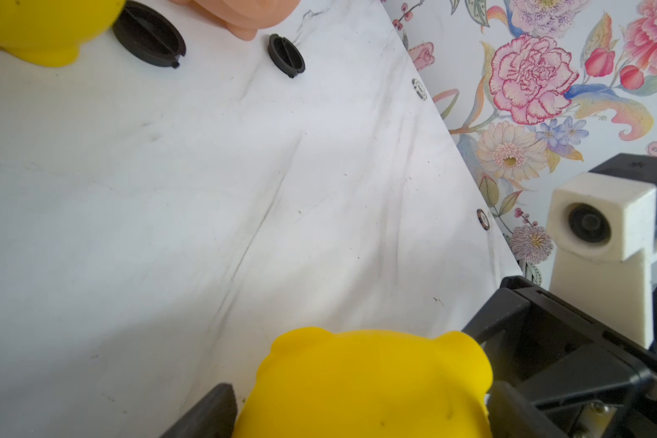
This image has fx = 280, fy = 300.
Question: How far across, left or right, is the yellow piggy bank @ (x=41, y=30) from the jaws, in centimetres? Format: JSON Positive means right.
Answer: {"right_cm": -11.2}

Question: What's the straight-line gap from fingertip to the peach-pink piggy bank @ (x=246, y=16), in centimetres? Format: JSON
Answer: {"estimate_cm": 22.1}

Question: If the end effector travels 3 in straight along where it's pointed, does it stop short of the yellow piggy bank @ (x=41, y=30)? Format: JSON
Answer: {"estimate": false}

